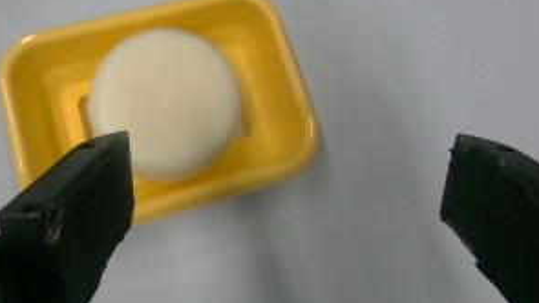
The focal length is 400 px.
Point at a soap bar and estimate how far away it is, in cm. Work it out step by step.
Position in the image: (163, 97)
Opposite edges: (112, 49), (218, 155)
Span in the image = sqrt((218 - 112)^2 + (155 - 49)^2) = 150 px
Actual span ≈ 6.3 cm
Depth = focal length * actual span / span in the image = 400 * 6.3 / 150 = 16.8 cm
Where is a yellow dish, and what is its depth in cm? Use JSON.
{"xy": [50, 62], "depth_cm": 18.5}
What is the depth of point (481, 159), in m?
0.083
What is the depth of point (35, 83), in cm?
18.5
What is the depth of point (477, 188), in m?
0.084
